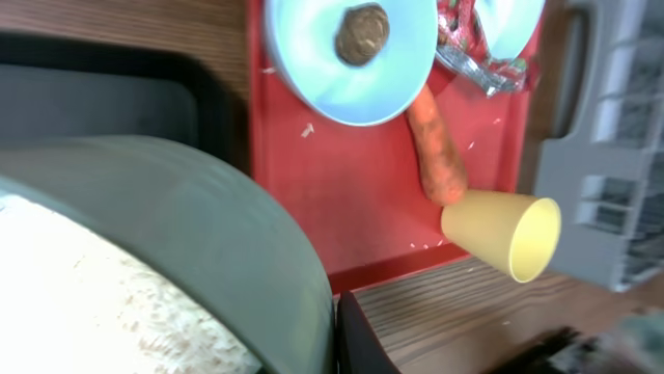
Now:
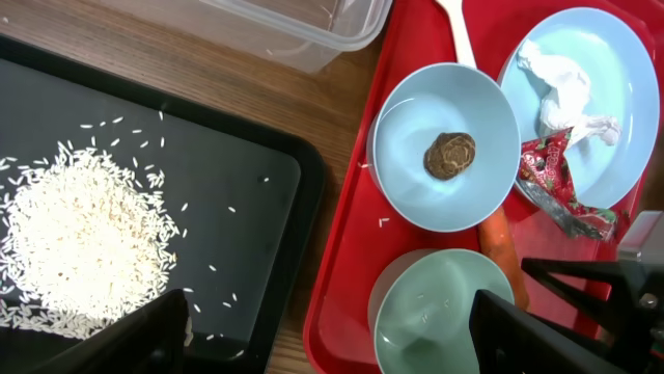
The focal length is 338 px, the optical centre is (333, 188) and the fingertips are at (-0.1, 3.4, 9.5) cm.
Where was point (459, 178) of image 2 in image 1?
[378, 59]
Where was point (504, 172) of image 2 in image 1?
[424, 41]
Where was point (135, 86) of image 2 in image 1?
out of view
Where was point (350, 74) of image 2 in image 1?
out of view
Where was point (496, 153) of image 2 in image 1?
[411, 20]
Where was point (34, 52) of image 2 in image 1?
out of view
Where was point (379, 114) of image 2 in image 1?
[271, 1]
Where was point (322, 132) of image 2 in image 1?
[203, 39]
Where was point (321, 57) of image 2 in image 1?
out of view
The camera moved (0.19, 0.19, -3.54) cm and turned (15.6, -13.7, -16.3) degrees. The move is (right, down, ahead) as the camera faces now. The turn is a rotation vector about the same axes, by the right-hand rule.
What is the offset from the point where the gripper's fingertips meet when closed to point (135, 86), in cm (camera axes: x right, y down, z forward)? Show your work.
Match in image 1: out of view, so can't triangulate
Depth ≈ 22.0 cm
Right of the camera = (x - centre x) · depth / focal length = (135 - 333) · 22.0 / 338 = -12.9 cm
Down from the camera = (y - centre y) · depth / focal length = (86 - 188) · 22.0 / 338 = -6.6 cm
Offset = (right, down, depth) - fingertips = (-12.9, -6.6, 22.0) - (-0.1, 3.4, 9.5) = (-12.8, -10.0, 12.5) cm
Is that point where the fingertips would close? no
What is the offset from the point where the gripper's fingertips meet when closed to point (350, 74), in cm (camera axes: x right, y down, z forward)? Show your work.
Match in image 1: out of view, so can't triangulate
Depth ≈ 26.6 cm
Right of the camera = (x - centre x) · depth / focal length = (350 - 333) · 26.6 / 338 = 1.3 cm
Down from the camera = (y - centre y) · depth / focal length = (74 - 188) · 26.6 / 338 = -9.0 cm
Offset = (right, down, depth) - fingertips = (1.3, -9.0, 26.6) - (-0.1, 3.4, 9.5) = (1.4, -12.4, 17.1) cm
Is that point where the fingertips would close? no
